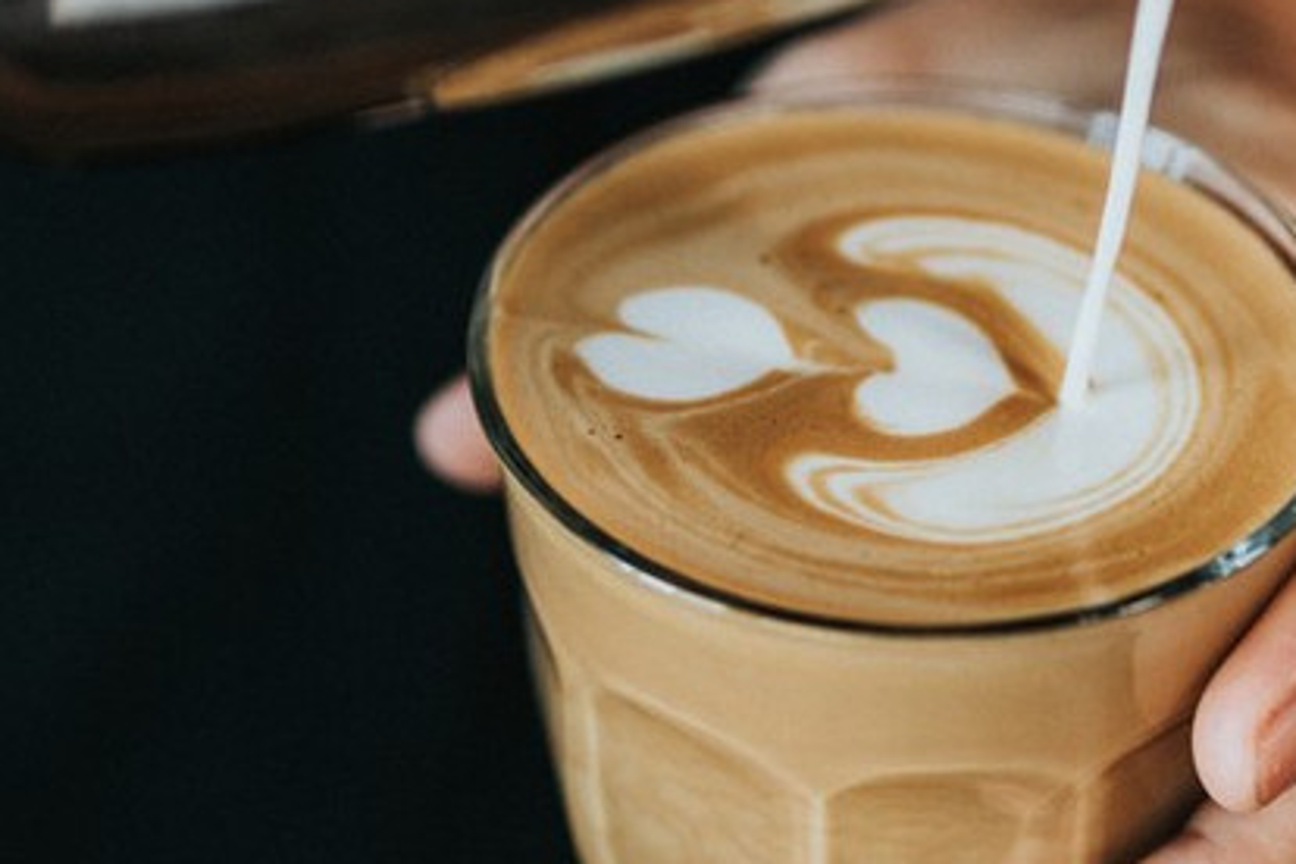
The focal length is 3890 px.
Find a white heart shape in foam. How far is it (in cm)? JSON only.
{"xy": [687, 345], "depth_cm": 37.6}
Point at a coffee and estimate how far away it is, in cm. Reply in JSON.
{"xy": [887, 580], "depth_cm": 34.4}
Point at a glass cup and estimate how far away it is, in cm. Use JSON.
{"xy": [865, 771], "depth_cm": 35.1}
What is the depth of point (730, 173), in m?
0.397
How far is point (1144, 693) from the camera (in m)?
0.350
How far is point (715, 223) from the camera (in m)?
0.391
